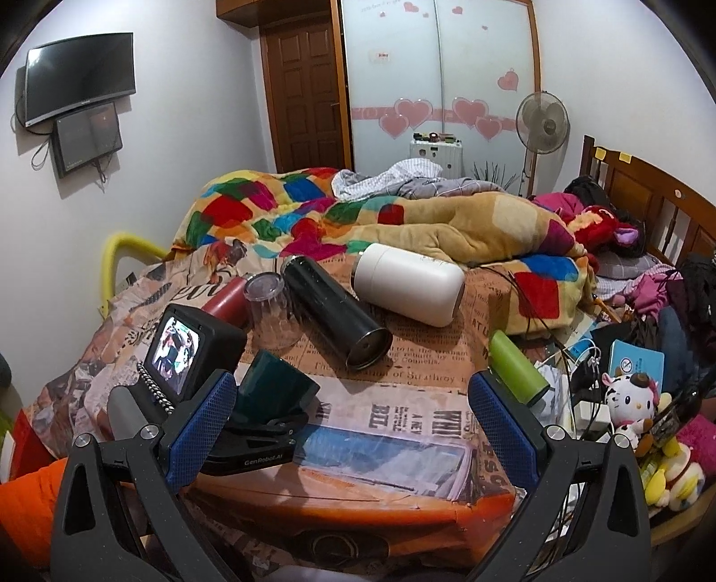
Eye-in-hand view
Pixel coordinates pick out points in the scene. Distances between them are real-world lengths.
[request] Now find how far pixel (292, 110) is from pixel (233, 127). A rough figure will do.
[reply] I get 69 cm.
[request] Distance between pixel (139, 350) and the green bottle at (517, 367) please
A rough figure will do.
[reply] About 66 cm apart.
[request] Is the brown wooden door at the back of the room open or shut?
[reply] The brown wooden door appears to be shut.
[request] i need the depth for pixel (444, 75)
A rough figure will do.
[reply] About 146 cm from the camera.
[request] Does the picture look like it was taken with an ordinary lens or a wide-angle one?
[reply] It looks wide-angle, with curved distortion and dark corners at the edges.
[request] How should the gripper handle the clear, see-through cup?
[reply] Gently, without squeezing hard
